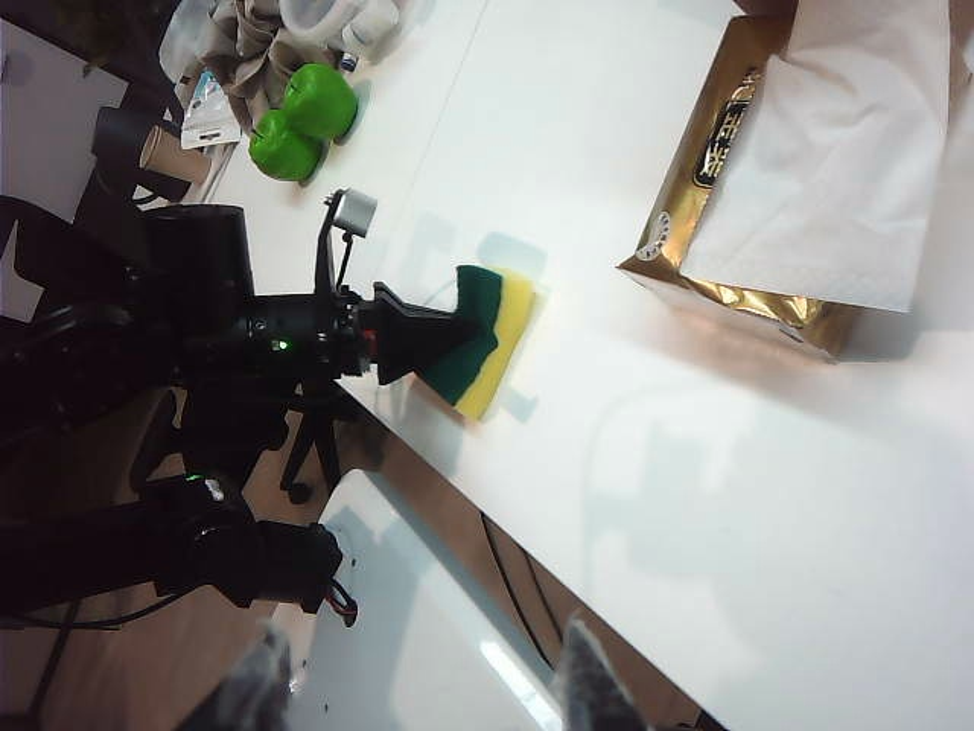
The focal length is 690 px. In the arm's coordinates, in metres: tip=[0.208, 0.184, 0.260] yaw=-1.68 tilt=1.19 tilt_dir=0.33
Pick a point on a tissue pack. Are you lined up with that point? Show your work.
Tissue pack: at (807, 183)
Where the gripper would land if lowered straight down: (969, 682)
Error right in the picture ~ 0.003 m
Error up in the picture ~ 0.180 m
Picture right, in the arm's axes = (cos(yaw), sin(yaw)) = (cos(-1.68), sin(-1.68)) = (-0.109, -0.994)
Picture up, in the arm's axes = (-sin(yaw), cos(yaw)) = (0.994, -0.109)
Move = error right * picture right + error up * picture up = 0.003 * (-0.109, -0.994) + 0.180 * (0.994, -0.109) = (0.179, -0.023) m
Target = tip + move = (0.208, 0.184) + (0.179, -0.023) = (0.387, 0.161) m
Length of the move = sqrt(0.179**2 + (-0.023)**2) = 0.180 m
Lined up (within 0.02 m)? 0.180 >= 0.02, so no
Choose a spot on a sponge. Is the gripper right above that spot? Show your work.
Sponge: at (483, 338)
Where the gripper would land if lowered straight down: (969, 682)
Error right in the picture ~ -0.246 m
Error up in the picture ~ 0.220 m
Picture right, in the arm's axes = (cos(yaw), sin(yaw)) = (cos(-1.68), sin(-1.68)) = (-0.109, -0.994)
Picture up, in the arm's axes = (-sin(yaw), cos(yaw)) = (0.994, -0.109)
Move = error right * picture right + error up * picture up = -0.246 * (-0.109, -0.994) + 0.220 * (0.994, -0.109) = (0.245, 0.221) m
Target = tip + move = (0.208, 0.184) + (0.245, 0.221) = (0.453, 0.405) m
Length of the move = sqrt(0.245**2 + 0.221**2) = 0.330 m
Lined up (within 0.02 m)? 0.330 >= 0.02, so no
